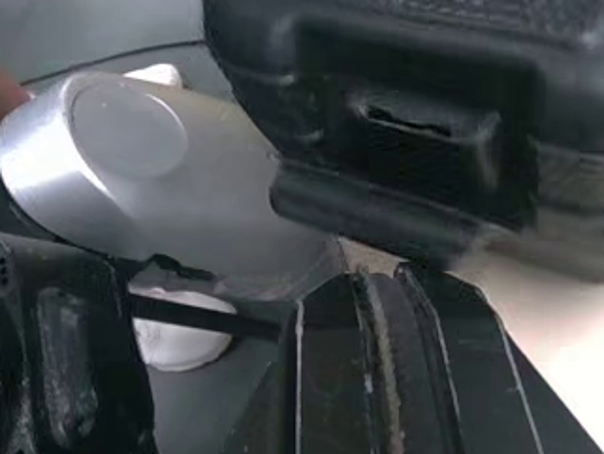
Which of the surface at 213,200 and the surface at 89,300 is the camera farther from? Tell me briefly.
The surface at 213,200, by depth.
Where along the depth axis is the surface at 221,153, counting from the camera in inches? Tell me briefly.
14.0 inches from the camera.
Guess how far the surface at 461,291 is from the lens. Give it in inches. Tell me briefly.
Roughly 3.0 inches from the viewpoint.
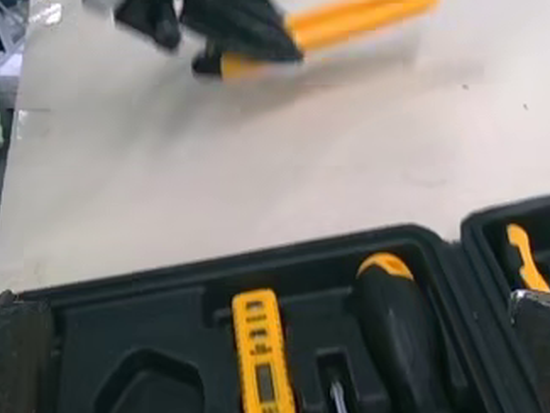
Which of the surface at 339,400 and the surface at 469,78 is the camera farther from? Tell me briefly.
The surface at 469,78, by depth.
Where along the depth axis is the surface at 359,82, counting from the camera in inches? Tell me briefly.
16.4 inches from the camera.
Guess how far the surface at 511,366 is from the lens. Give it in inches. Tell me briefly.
Roughly 8.8 inches from the viewpoint.
